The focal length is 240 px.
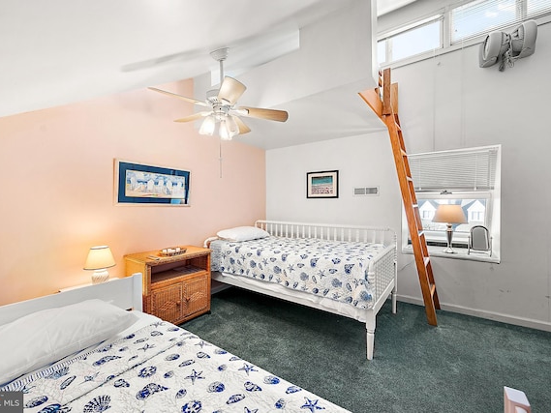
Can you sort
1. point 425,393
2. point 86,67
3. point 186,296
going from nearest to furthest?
point 86,67, point 425,393, point 186,296

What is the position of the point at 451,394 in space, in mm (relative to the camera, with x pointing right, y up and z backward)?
(1177, -1262, -1655)

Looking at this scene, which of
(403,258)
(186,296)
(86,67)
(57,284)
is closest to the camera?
(86,67)

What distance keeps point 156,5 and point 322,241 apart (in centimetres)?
295

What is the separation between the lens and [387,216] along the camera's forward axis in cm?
322

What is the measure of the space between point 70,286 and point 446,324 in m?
3.72

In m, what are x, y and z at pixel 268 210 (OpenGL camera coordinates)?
(-0.14, -0.07, -4.35)

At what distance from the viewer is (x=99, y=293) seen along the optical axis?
1.50 meters

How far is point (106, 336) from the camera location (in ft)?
3.85

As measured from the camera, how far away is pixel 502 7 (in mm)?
2691

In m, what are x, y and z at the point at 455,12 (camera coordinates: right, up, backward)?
(2.11, 2.29, -2.90)

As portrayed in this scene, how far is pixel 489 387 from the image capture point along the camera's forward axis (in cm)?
172

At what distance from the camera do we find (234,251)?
2.89 meters

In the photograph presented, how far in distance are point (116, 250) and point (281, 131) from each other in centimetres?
241

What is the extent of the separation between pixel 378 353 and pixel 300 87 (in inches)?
96.3

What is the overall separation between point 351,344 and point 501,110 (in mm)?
2886

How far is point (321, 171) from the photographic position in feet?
12.3

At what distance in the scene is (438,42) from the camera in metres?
2.98

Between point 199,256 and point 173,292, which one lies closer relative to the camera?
point 173,292

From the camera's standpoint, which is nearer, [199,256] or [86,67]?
[86,67]

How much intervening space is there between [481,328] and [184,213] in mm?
3507

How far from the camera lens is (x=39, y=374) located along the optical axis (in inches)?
37.7
